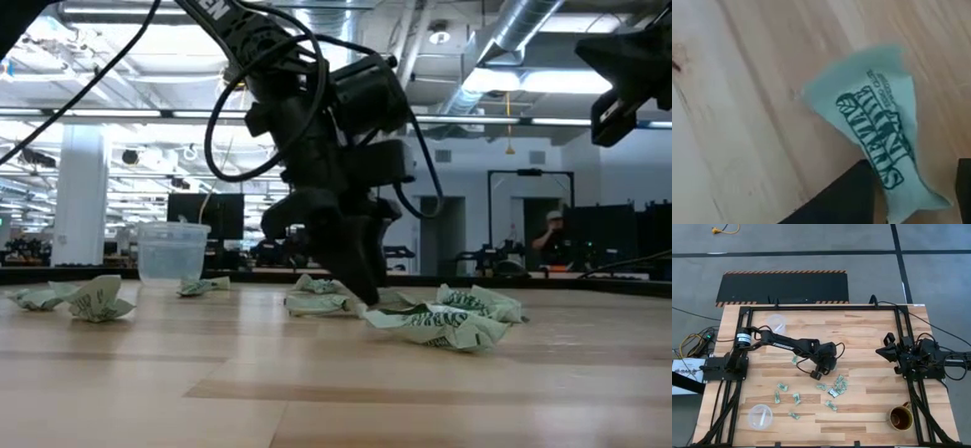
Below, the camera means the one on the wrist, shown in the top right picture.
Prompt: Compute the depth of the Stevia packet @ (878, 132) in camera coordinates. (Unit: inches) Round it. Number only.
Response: 4

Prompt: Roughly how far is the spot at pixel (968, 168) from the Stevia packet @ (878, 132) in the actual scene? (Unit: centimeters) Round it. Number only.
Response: 3

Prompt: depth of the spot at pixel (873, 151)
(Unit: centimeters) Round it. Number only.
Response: 10

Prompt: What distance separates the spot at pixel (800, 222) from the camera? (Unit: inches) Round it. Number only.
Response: 3

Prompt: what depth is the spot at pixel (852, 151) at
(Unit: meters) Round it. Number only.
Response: 0.11

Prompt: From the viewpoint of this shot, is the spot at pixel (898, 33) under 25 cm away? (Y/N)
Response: Y

